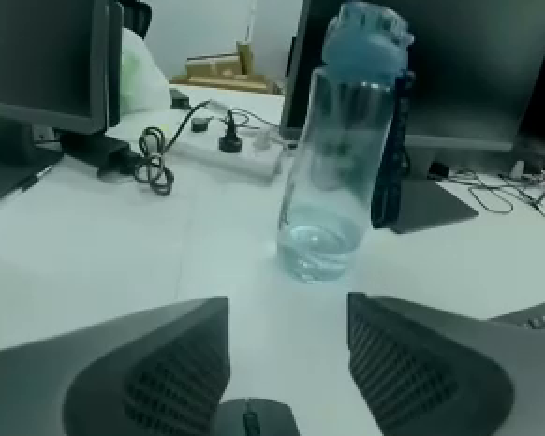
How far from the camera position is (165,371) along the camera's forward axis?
0.240 ft

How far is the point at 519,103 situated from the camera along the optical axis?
16.35 inches

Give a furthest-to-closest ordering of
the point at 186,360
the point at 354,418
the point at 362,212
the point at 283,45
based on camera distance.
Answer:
the point at 283,45
the point at 362,212
the point at 354,418
the point at 186,360

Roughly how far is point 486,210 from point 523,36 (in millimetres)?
336

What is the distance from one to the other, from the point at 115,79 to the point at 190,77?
202.9 centimetres

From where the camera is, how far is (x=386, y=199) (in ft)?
0.723

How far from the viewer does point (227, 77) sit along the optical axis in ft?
7.363

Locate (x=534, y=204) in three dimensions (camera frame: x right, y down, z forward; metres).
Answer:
(0.625, -0.004, 0.531)

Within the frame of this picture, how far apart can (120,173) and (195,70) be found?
2.191m

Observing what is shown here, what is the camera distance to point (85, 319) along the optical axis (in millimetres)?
213

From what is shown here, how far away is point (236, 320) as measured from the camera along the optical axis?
0.801 ft

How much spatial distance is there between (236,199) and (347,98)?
0.793ft

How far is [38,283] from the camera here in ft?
0.735

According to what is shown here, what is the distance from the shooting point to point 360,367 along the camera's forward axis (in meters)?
0.092

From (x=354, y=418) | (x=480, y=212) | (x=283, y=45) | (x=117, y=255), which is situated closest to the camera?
(x=354, y=418)

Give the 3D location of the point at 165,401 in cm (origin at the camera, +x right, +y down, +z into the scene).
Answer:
(-3.0, 5.3, 7.4)

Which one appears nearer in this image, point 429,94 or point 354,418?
point 354,418

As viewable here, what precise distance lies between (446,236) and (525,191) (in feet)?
1.470

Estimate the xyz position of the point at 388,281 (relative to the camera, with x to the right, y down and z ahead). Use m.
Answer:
(0.128, 0.074, 0.305)

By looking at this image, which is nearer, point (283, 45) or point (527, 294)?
point (527, 294)

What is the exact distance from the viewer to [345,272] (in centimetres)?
30.2

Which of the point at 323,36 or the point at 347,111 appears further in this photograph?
the point at 323,36

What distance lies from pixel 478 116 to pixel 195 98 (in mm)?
767
